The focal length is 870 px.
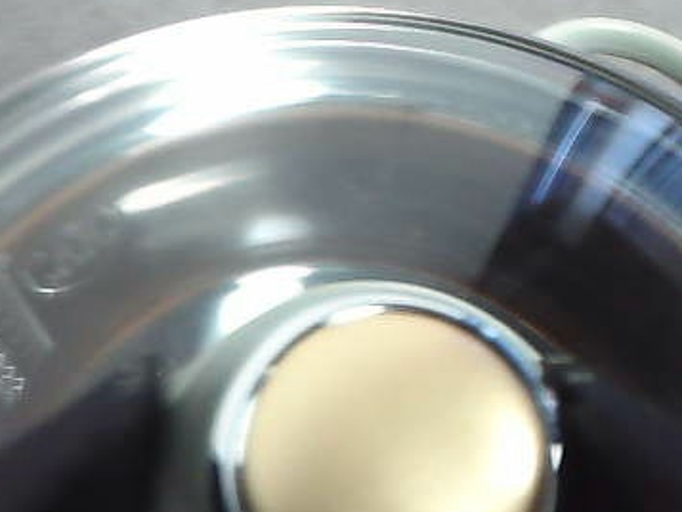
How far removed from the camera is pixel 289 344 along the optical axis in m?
0.123

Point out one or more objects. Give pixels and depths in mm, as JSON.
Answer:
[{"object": "knob", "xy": [396, 469], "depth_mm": 117}]

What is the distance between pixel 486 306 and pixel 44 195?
10.5 centimetres

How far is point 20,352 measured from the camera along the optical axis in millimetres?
195

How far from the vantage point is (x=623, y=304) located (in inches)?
8.01

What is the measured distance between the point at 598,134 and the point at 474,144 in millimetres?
29

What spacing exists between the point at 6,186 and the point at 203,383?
0.082 m

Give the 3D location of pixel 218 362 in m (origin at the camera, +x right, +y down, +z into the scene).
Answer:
(-0.019, 0.016, 0.137)

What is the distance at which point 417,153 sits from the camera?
20.6cm

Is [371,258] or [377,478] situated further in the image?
[371,258]

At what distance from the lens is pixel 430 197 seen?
0.209 metres

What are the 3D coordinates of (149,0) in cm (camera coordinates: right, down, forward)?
(-8.5, -11.4, 38.2)

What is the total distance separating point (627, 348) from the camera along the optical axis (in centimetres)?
20.3

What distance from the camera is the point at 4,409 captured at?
7.66 inches

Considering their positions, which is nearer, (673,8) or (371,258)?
(371,258)

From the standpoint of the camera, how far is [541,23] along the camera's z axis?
0.388 meters

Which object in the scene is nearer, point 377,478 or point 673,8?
point 377,478
